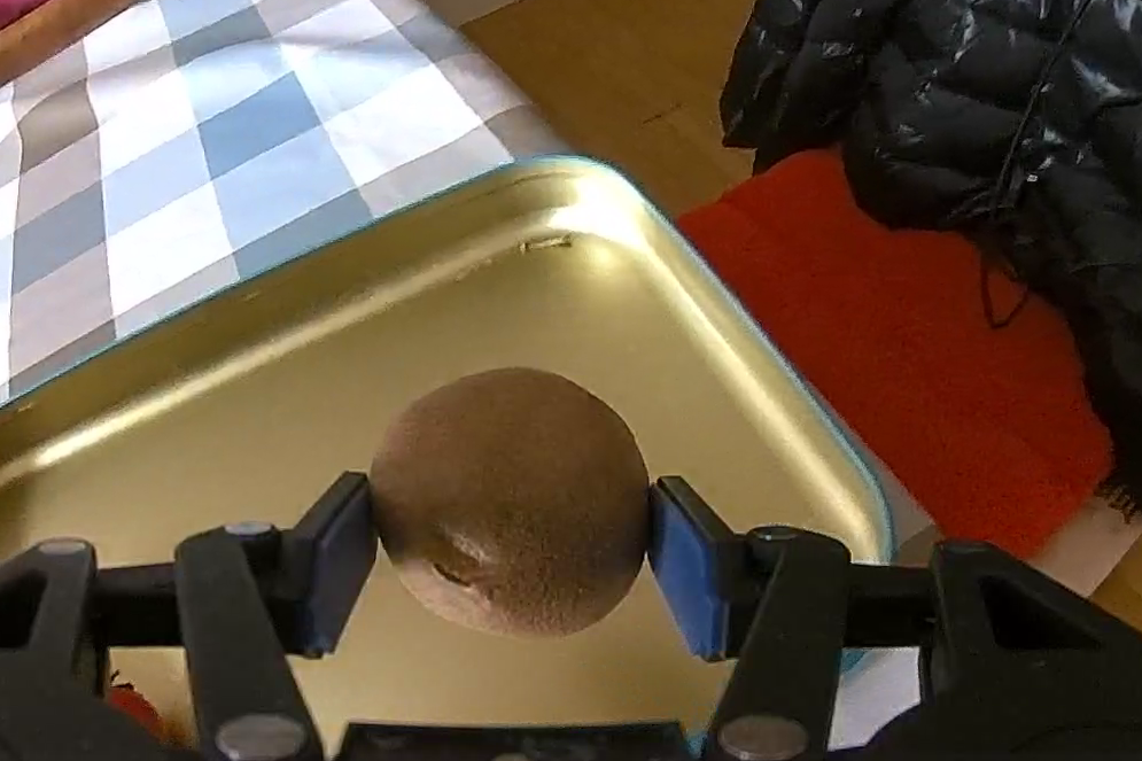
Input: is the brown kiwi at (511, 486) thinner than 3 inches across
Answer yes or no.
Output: Yes
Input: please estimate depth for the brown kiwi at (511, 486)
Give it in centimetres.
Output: 12.2 centimetres
